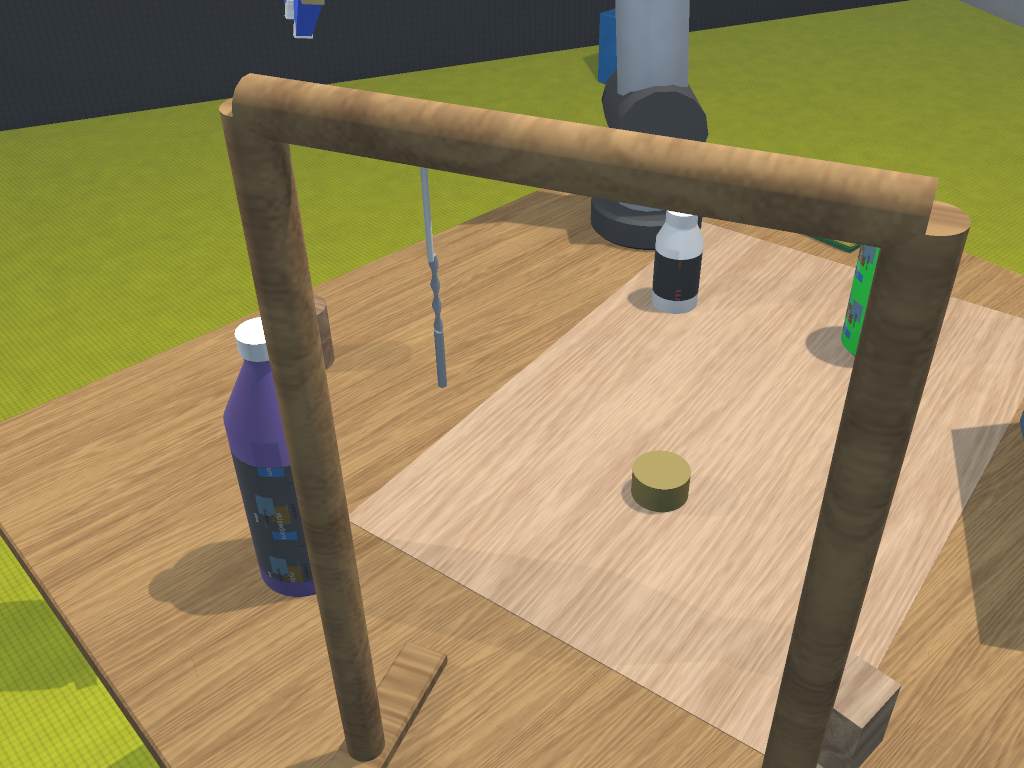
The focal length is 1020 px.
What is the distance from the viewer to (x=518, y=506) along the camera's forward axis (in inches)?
31.30

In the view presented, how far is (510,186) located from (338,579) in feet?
9.137

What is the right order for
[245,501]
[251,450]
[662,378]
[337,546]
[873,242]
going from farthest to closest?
[662,378] > [245,501] > [251,450] > [337,546] > [873,242]

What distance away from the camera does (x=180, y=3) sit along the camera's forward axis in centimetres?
358.2

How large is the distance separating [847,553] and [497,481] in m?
0.470

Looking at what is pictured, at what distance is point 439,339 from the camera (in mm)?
404

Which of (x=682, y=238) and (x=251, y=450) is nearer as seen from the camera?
(x=251, y=450)

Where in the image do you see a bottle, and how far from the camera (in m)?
(677,264), 0.972 m

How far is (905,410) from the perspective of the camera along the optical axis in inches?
12.90

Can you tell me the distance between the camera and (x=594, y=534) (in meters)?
0.770

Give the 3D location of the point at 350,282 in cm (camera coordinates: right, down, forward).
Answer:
(-16.8, -10.6, 106.6)

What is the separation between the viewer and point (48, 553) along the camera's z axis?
0.766 metres

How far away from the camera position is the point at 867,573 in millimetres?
376

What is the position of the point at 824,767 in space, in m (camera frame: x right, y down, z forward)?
(0.187, 0.229, 0.612)

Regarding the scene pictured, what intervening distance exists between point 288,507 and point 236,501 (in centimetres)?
15.0

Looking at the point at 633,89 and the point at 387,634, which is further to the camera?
the point at 633,89

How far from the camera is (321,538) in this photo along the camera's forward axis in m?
0.495

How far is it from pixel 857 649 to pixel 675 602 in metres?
0.123
